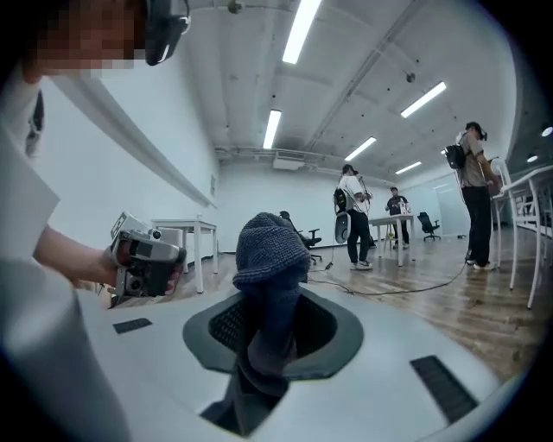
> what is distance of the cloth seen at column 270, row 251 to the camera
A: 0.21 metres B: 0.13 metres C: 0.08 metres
C
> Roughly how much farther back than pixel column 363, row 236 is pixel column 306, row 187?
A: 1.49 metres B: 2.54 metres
B
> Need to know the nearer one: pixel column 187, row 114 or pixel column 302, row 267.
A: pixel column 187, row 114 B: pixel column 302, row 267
B
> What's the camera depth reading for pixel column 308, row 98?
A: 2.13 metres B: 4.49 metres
A
